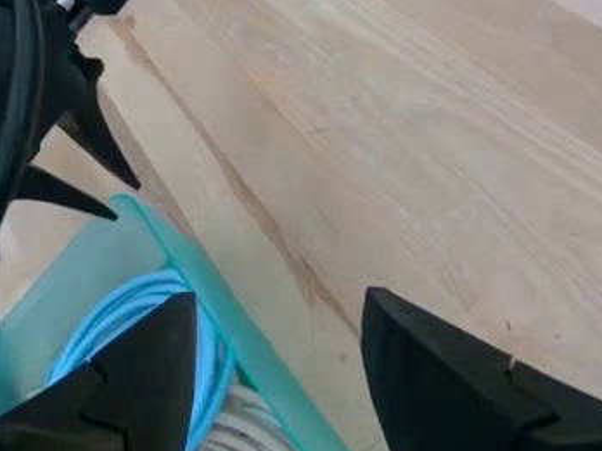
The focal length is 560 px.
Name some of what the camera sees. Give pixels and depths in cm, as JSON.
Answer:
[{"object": "tray", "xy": [12, 367], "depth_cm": 35.3}]

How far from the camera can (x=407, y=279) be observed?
11.67 inches

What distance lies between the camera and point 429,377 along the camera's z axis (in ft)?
0.26

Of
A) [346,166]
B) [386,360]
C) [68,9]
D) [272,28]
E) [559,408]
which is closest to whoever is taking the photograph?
[559,408]

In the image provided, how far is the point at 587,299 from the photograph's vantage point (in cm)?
26.0

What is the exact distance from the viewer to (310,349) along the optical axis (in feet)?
1.00

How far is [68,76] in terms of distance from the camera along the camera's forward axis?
19.9 cm

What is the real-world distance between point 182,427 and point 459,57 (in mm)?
288

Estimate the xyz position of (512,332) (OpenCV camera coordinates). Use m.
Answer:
(0.094, 0.048, 0.268)

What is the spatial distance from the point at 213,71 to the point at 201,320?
0.21 metres

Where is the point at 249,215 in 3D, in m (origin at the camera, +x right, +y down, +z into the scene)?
(-0.033, -0.007, 0.350)

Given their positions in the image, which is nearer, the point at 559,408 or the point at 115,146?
the point at 559,408

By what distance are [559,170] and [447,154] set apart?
5.3 cm

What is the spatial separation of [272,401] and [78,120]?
0.535ft

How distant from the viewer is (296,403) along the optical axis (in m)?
0.28

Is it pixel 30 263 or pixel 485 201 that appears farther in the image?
pixel 30 263

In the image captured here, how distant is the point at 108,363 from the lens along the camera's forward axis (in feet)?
0.23

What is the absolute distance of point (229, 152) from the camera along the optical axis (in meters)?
0.37
